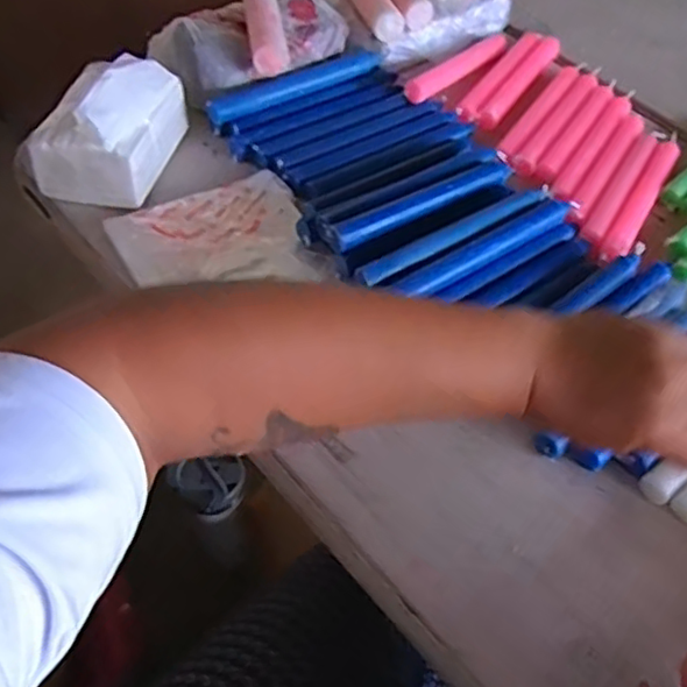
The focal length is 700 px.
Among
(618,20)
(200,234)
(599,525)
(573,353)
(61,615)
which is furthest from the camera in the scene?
(618,20)

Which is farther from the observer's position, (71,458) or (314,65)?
(314,65)

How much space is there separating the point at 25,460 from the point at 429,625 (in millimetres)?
278

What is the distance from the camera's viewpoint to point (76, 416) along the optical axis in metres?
0.26

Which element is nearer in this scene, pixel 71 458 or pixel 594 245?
pixel 71 458

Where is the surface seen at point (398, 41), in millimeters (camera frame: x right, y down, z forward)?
(61, -328, 771)

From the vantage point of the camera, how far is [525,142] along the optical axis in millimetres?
707

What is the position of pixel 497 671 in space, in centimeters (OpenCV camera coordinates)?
(9.3, 19.9, 41.0)

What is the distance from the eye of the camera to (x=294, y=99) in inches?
28.11

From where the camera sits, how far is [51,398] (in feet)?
0.85

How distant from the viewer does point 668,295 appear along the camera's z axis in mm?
561

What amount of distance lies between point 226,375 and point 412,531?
213 mm

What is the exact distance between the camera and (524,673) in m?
0.41

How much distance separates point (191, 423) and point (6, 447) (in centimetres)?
7.6

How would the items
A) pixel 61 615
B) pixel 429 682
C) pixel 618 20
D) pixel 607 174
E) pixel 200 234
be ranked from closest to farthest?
pixel 61 615 → pixel 429 682 → pixel 200 234 → pixel 607 174 → pixel 618 20

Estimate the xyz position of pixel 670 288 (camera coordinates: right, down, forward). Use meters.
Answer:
(0.271, -0.046, 0.566)

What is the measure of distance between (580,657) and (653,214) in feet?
1.45

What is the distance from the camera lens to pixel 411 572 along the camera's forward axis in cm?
43.7

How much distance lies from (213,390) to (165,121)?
0.43 m

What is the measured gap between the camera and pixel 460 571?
1.427ft

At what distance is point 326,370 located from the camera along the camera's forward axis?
313mm

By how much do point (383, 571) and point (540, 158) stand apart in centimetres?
44.9

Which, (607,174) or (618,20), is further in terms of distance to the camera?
(618,20)
